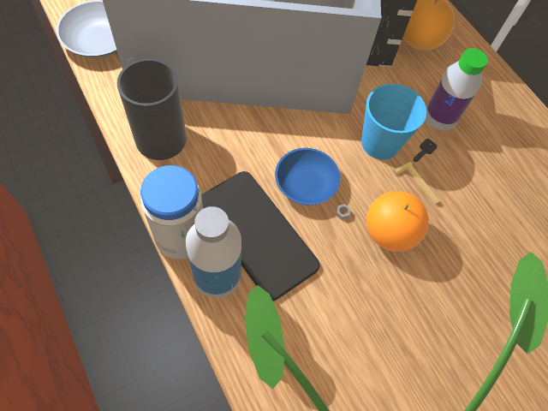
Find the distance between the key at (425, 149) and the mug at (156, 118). Approx. 351 mm
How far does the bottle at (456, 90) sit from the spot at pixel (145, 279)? Approx. 1148 mm
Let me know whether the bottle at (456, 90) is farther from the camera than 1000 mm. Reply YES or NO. NO
